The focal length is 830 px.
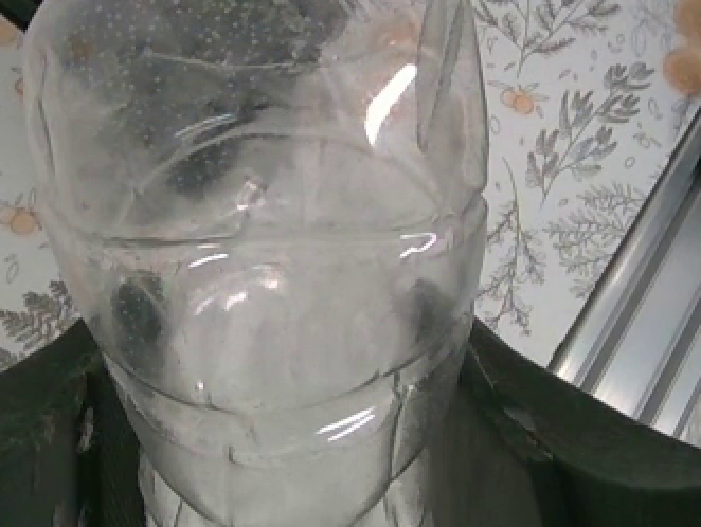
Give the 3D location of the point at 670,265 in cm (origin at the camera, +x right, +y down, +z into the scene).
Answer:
(15.4, 0.0, 41.8)

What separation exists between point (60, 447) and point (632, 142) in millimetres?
402

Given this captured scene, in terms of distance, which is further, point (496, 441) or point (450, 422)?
point (450, 422)

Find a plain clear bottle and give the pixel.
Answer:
(246, 191)

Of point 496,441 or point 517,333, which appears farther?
point 517,333

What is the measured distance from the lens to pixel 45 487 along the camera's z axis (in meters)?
0.077

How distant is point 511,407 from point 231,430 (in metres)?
0.030

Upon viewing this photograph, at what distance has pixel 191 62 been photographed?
80mm

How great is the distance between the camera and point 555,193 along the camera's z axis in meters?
0.414

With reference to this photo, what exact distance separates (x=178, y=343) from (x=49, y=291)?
274 millimetres

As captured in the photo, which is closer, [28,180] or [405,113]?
[405,113]

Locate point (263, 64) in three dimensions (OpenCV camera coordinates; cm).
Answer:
(-0.9, -2.0, 8.0)

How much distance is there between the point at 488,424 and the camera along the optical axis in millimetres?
91

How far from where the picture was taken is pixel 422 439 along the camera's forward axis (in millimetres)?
103

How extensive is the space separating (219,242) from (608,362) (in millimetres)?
340

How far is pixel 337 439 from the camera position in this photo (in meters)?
0.091

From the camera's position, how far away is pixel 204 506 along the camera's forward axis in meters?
0.093

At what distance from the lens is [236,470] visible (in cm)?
8.9
